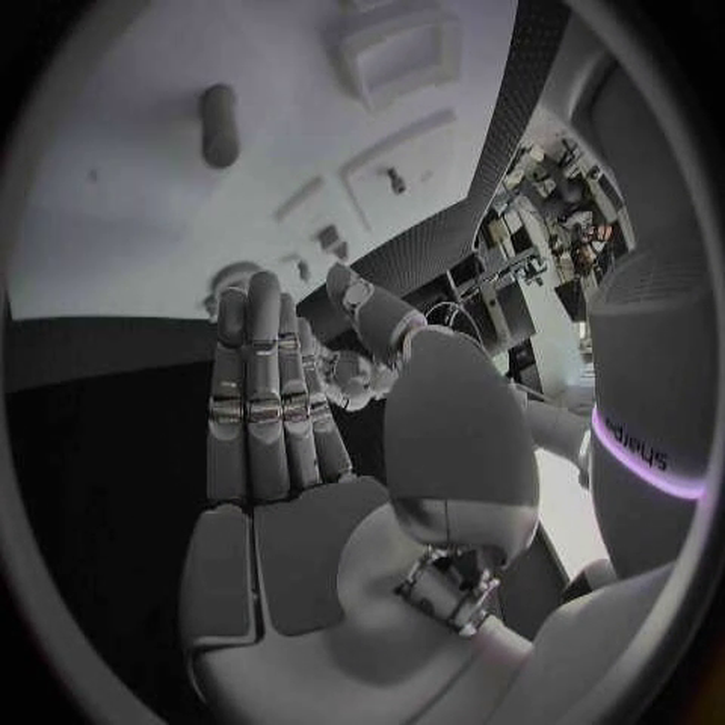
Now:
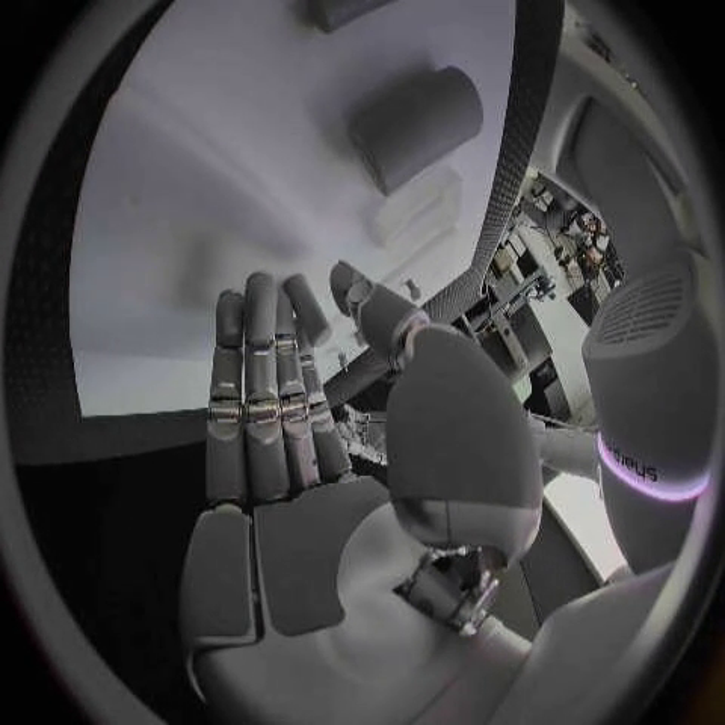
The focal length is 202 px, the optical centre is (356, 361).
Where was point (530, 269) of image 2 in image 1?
[524, 246]
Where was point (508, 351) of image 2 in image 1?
[491, 321]
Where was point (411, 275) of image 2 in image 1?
[393, 170]
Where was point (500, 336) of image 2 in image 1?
[486, 306]
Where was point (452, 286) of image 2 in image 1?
[442, 218]
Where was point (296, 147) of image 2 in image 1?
out of view
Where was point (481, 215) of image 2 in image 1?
[484, 123]
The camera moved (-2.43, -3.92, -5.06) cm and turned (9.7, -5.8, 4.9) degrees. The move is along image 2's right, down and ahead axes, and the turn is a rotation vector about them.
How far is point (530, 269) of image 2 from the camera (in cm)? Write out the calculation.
Match in image 1: (524, 246)
Lens distortion: too large to triangulate
Depth ≈ 109.5 cm
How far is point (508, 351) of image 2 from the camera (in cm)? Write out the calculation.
Match in image 1: (491, 321)
Lens distortion: too large to triangulate
Depth ≈ 110.3 cm
